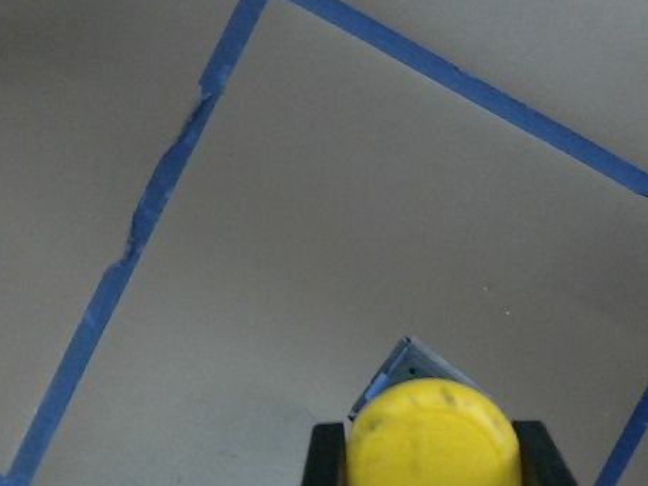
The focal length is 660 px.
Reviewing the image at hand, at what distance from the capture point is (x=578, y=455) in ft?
0.991

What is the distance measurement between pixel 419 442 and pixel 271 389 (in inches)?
6.55

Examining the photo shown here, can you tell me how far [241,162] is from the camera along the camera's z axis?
0.915 feet

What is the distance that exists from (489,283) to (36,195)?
7.61 inches

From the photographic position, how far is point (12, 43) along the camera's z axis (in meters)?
0.270

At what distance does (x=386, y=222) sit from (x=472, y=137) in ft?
0.170

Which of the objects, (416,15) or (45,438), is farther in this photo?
(45,438)

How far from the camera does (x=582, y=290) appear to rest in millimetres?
291

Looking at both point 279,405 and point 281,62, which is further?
point 279,405

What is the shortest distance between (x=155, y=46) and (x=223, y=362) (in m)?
0.134

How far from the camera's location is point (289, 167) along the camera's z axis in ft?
0.918

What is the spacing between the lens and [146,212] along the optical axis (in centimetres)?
28.1

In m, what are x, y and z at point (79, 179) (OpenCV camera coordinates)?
(-0.099, -0.026, 0.278)

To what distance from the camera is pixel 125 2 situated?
0.269 meters

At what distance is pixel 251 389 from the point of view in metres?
0.293

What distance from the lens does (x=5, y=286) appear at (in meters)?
0.283

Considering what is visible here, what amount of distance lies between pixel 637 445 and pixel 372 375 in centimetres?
12.9

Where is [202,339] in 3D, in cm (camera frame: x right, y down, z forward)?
(-5.1, 4.1, 28.9)

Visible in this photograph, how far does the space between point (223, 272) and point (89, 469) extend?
103 millimetres

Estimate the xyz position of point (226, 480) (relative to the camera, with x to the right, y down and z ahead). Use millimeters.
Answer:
(-42, 105, 299)

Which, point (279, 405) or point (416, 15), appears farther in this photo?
point (279, 405)
